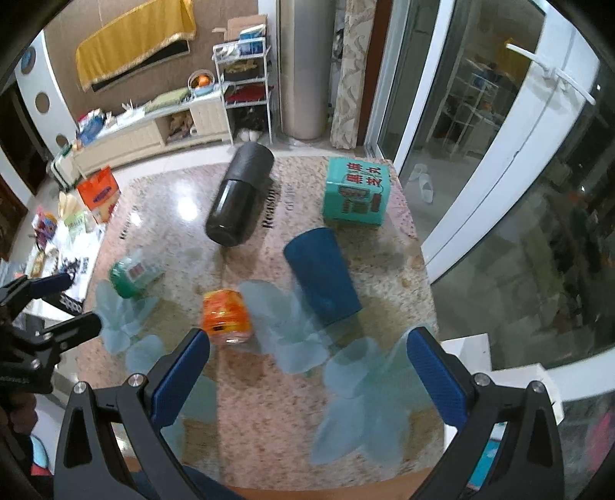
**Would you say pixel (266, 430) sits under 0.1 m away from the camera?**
no

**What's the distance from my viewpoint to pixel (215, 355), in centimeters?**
roughly 29.5 cm

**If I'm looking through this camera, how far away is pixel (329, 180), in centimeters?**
roughly 31.2 cm

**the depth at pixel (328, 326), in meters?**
roughly 0.321 m

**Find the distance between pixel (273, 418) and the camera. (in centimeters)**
roughly 26.1 cm

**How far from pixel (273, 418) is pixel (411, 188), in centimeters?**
roughly 156.5 cm

